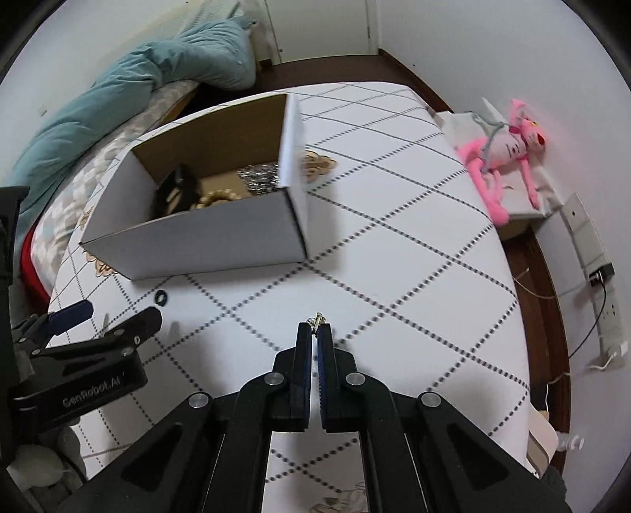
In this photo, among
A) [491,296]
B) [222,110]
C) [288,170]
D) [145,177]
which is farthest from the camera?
[145,177]

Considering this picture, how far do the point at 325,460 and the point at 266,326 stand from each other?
0.313 feet

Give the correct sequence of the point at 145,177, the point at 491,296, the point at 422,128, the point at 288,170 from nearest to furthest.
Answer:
the point at 288,170 < the point at 491,296 < the point at 145,177 < the point at 422,128

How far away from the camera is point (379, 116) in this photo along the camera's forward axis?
0.246 metres

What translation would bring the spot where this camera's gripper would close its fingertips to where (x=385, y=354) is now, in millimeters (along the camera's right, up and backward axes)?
(42, -16, -8)

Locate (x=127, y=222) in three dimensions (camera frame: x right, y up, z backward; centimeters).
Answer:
(-18.2, 4.4, -18.3)

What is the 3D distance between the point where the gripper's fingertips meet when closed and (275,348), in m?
0.035

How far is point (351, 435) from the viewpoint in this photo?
0.118 meters

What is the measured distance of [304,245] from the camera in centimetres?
15.5

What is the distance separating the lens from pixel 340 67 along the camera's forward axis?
136.6 centimetres

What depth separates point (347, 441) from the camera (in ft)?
0.382

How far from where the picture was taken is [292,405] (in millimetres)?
65

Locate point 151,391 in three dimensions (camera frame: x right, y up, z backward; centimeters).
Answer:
(-12.7, -9.6, -14.1)

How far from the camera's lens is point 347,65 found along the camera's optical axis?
1.377 m

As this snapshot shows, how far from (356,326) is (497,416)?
12.1cm

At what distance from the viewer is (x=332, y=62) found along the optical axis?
1451 millimetres

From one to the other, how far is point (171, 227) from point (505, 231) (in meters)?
0.726

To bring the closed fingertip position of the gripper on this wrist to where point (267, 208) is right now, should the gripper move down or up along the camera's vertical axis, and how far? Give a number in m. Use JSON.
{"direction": "up", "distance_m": 0.066}

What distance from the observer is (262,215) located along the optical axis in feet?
0.403

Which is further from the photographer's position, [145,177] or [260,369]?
[145,177]

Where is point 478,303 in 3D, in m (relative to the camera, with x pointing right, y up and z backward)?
(0.114, -0.025, -0.139)

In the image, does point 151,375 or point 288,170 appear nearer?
point 288,170

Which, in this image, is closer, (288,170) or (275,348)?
(288,170)

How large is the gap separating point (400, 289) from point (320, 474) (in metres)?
0.131

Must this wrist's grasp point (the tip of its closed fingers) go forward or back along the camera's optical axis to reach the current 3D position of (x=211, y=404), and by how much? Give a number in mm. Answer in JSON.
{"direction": "back", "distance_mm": 72}

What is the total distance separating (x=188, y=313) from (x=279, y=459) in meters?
0.123

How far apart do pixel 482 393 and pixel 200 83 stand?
118.6 centimetres
